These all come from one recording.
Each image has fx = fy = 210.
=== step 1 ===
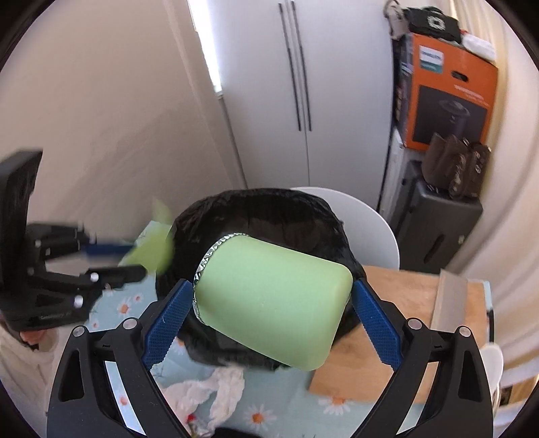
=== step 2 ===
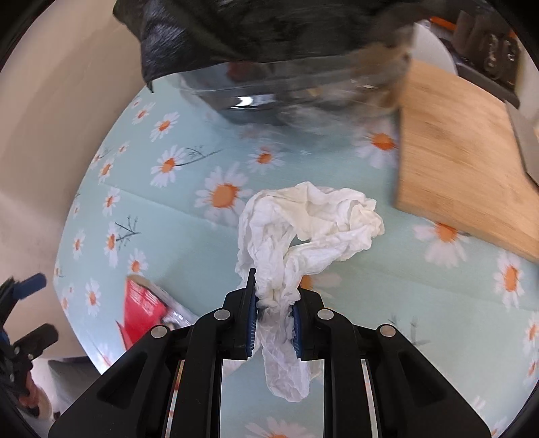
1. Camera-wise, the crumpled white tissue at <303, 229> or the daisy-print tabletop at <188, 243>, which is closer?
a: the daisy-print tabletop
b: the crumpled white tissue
b
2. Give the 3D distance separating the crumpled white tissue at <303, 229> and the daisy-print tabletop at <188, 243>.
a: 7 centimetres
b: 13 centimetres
b
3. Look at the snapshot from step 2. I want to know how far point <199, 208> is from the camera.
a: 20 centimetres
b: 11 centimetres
a
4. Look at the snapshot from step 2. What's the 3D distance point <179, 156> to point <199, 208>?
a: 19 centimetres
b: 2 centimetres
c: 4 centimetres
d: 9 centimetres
d
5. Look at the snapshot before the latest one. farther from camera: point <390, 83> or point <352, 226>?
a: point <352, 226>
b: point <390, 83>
b
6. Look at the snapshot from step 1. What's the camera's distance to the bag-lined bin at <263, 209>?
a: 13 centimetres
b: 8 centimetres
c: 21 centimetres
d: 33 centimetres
d
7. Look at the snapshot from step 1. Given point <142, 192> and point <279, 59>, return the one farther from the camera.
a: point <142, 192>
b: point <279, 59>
b
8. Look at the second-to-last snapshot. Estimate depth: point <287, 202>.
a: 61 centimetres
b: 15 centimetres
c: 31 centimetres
c
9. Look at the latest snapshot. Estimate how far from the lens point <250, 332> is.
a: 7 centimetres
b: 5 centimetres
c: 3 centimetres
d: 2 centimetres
a
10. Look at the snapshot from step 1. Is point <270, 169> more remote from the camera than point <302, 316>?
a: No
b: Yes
b
